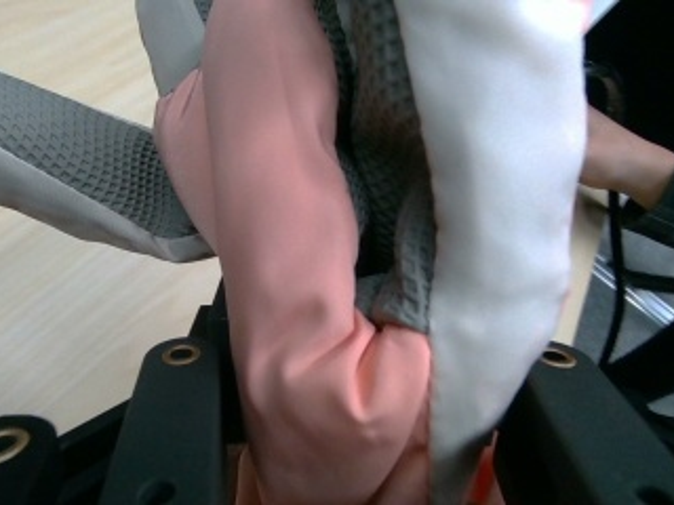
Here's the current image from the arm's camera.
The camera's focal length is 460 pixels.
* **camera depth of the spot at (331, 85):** 6.4 cm
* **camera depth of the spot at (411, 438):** 6.6 cm
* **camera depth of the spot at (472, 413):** 6.7 cm
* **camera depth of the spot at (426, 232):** 6.4 cm
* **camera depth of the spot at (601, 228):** 47.6 cm
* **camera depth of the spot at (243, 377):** 6.7 cm
